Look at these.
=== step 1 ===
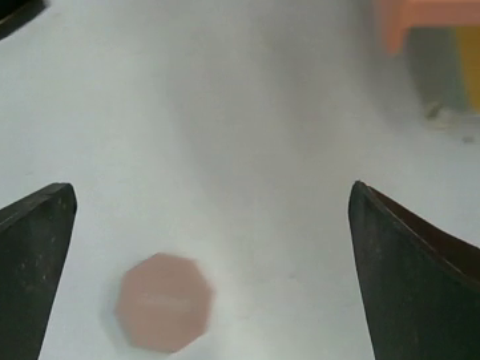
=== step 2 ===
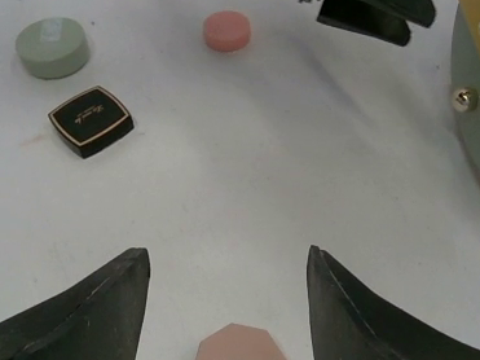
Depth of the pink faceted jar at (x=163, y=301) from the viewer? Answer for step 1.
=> Approx. 35.5 cm
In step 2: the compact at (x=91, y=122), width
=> Approx. 6.6 cm
